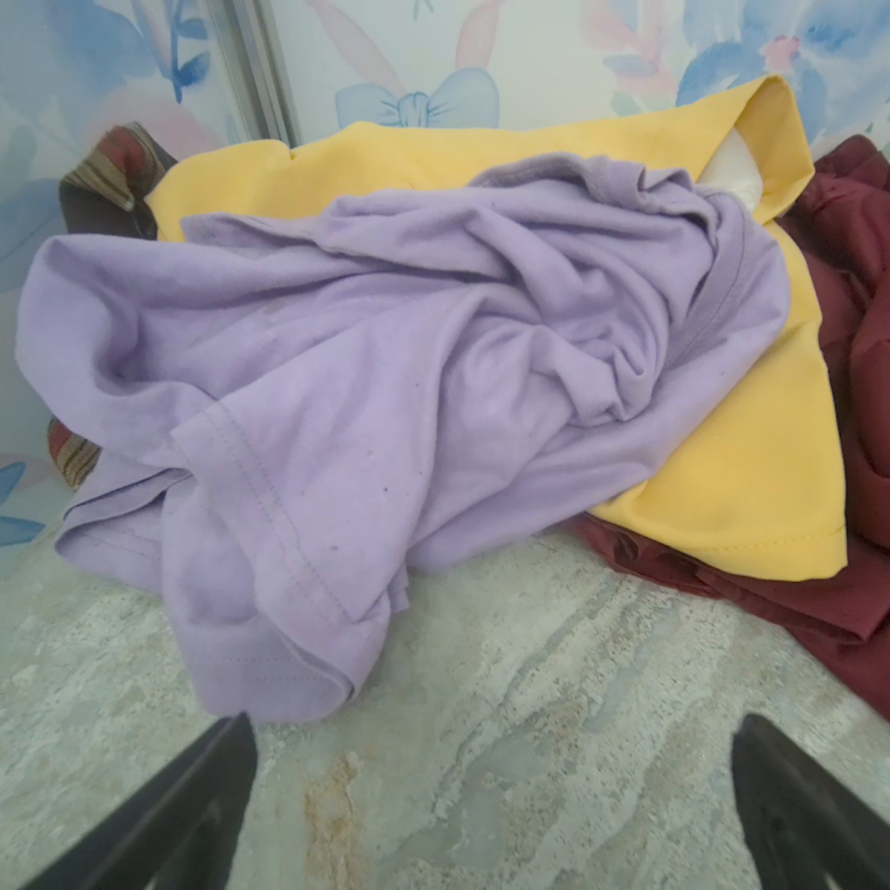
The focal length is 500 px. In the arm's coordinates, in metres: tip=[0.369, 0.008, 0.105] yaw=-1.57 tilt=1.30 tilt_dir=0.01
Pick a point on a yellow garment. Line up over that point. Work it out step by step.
Yellow garment: pixel (742, 502)
Spot straight below the gripper: (498, 862)
Error right in the picture ≈ 0.096 m
Error up in the picture ≈ 0.093 m
Picture right, in the arm's axes = (cos(yaw), sin(yaw)) = (cos(-1.57), sin(-1.57)) = (0.001, -1.000)
Picture up, in the arm's axes = (-sin(yaw), cos(yaw)) = (1.000, 0.001)
Move = error right × picture right + error up × picture up = 0.096 × (0.001, -1.000) + 0.093 × (1.000, 0.001) = (0.093, -0.096) m
Target = tip + move = (0.369, 0.008) + (0.093, -0.096) = (0.462, -0.088) m
Length of the move = √(0.093² + (-0.096)²) = 0.134 m
Lined up before the move (within 0.02 m)? 0.134 ≥ 0.02, so no
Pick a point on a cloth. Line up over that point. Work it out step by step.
Cloth: pixel (366, 387)
Spot straight below the gripper: (498, 862)
Error right in the picture ≈ -0.048 m
Error up in the picture ≈ 0.125 m
Picture right, in the arm's axes = (cos(yaw), sin(yaw)) = (cos(-1.57), sin(-1.57)) = (0.001, -1.000)
Picture up, in the arm's axes = (-sin(yaw), cos(yaw)) = (1.000, 0.001)
Move = error right × picture right + error up × picture up = -0.048 × (0.001, -1.000) + 0.125 × (1.000, 0.001) = (0.125, 0.048) m
Target = tip + move = (0.369, 0.008) + (0.125, 0.048) = (0.494, 0.056) m
Length of the move = √(0.125² + 0.048²) = 0.134 m
Lined up before the move (within 0.02 m)? 0.134 ≥ 0.02, so no
